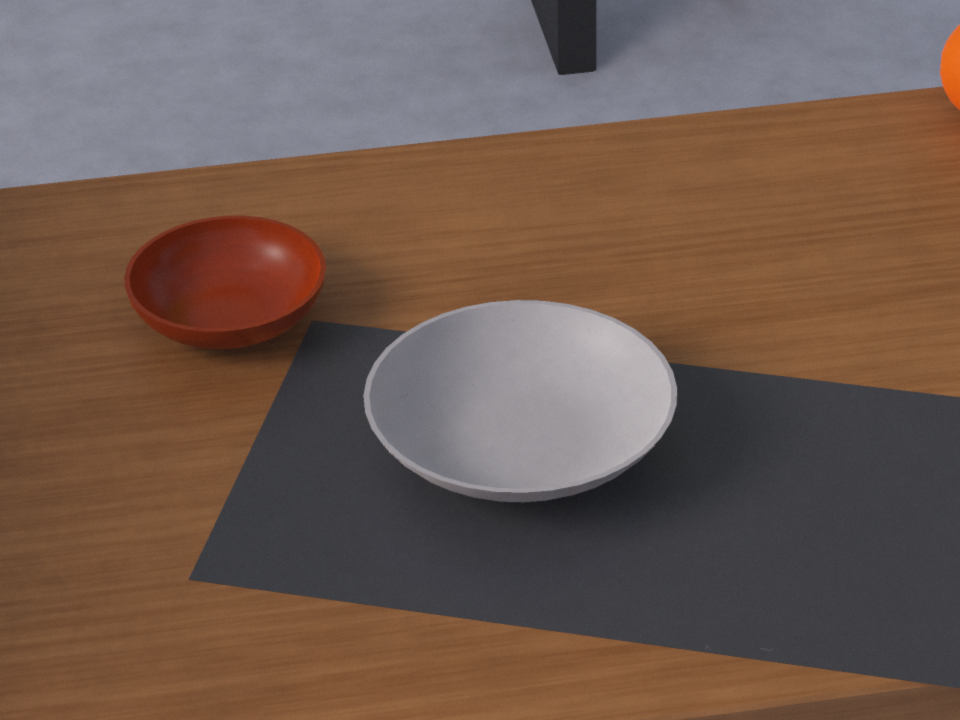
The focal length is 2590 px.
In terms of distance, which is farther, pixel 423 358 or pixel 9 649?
pixel 423 358

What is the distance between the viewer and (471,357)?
1399 mm

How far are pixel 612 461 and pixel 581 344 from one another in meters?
0.09

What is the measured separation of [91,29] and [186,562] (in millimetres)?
2355

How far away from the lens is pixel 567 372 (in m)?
1.40

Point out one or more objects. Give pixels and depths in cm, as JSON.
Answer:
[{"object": "bowl", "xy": [225, 281], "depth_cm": 147.9}]

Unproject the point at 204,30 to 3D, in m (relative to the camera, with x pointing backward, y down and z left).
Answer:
(-3.539, -0.451, 0.377)

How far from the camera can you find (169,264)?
58.04 inches

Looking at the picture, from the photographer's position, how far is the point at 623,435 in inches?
53.19

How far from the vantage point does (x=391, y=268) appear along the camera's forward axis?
1.49m

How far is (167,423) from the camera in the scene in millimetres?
1383

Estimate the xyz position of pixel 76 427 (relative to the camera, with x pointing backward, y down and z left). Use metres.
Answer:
(-1.382, 0.036, 0.216)

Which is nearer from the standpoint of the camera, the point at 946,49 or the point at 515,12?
the point at 946,49

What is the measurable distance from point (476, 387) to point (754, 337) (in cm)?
16.1

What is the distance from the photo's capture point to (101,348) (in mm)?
1438

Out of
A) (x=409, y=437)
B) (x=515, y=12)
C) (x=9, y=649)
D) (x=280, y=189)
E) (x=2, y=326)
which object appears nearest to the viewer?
(x=9, y=649)

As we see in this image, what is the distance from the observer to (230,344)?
1.41 meters

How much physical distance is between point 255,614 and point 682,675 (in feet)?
0.69
